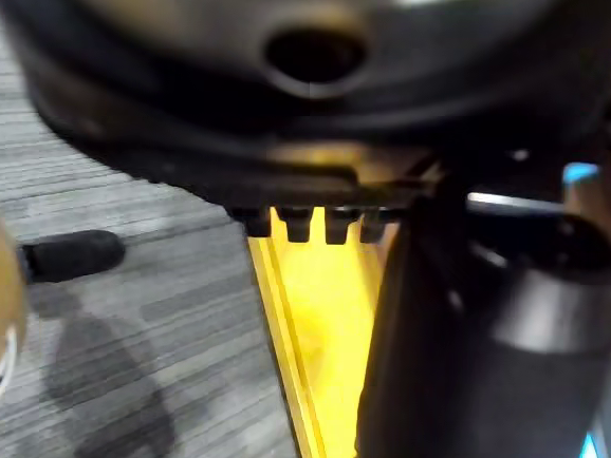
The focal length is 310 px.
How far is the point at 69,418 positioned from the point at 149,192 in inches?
15.05

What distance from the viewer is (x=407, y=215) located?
62 mm

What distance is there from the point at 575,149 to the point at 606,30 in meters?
0.019

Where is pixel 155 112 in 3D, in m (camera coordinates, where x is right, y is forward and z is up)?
(-0.022, 0.048, 0.017)

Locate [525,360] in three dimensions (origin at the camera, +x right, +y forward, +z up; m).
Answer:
(0.033, 0.044, -0.020)

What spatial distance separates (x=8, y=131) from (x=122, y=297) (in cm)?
30.9

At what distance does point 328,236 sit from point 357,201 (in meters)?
0.060

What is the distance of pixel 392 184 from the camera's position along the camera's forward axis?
2.26 inches

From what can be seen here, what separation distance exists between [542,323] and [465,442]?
2.5 centimetres

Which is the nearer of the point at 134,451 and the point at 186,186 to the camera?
the point at 186,186

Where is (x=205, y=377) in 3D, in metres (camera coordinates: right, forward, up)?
(-0.185, 0.570, -0.276)

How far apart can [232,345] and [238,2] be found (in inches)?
24.88

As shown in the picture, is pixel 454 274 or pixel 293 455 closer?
pixel 454 274

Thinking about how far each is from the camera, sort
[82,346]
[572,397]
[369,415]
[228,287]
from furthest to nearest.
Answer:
[228,287]
[82,346]
[369,415]
[572,397]

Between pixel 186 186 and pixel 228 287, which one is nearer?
pixel 186 186

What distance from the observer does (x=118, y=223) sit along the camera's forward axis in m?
0.551

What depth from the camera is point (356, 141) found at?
0.168ft

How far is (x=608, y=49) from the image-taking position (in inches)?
1.61

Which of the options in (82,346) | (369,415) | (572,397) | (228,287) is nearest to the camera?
(572,397)

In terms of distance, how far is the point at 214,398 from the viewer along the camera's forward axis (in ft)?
1.874

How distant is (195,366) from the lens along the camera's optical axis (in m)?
0.566

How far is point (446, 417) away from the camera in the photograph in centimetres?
5.1

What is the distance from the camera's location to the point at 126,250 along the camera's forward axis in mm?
546
